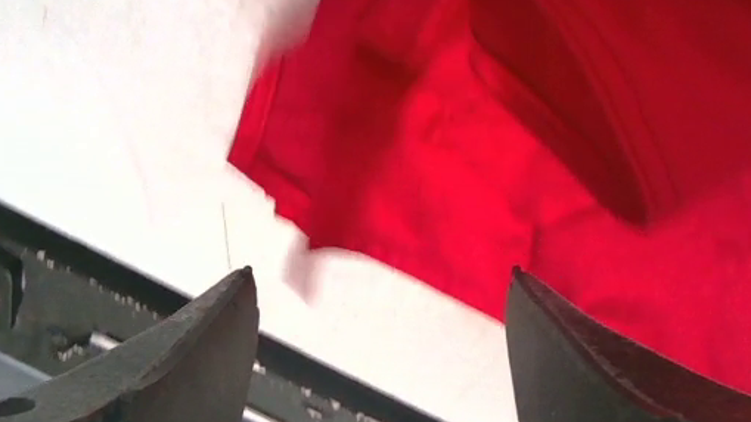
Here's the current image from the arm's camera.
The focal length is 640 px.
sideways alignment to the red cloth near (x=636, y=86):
Right by 7.7 cm.
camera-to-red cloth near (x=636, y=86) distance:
19.2 cm.
